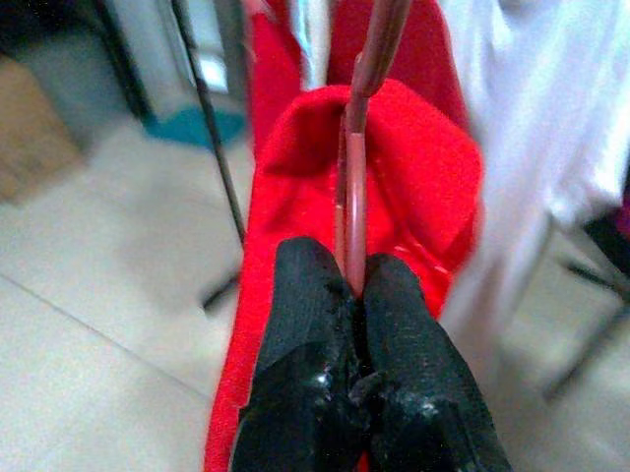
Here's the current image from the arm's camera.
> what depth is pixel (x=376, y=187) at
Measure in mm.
Depth: 135 mm.
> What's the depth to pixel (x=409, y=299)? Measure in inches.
Estimated at 2.9 in.
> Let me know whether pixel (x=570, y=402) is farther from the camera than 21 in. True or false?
True
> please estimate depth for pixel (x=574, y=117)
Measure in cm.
Somewhere near 37.7 cm.
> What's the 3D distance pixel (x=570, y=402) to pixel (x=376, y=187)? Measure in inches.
About 37.4 in apart.
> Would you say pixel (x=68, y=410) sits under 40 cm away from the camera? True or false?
False
